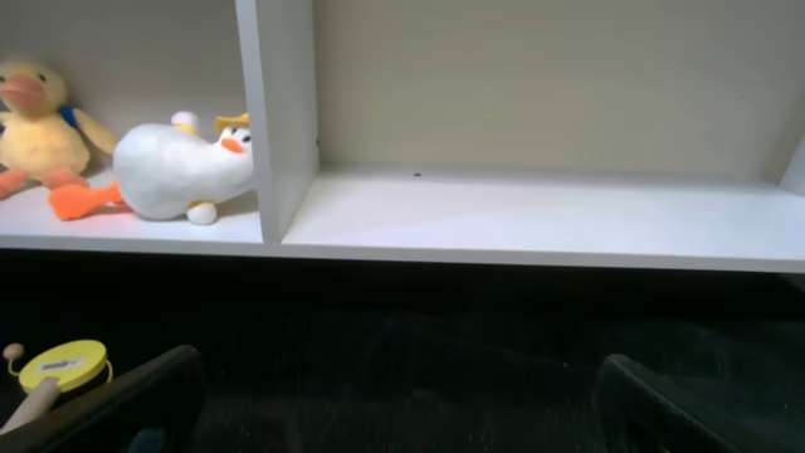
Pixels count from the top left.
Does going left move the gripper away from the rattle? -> no
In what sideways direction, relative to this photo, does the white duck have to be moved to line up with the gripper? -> right
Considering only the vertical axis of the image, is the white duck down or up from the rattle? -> up
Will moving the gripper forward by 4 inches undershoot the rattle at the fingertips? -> yes
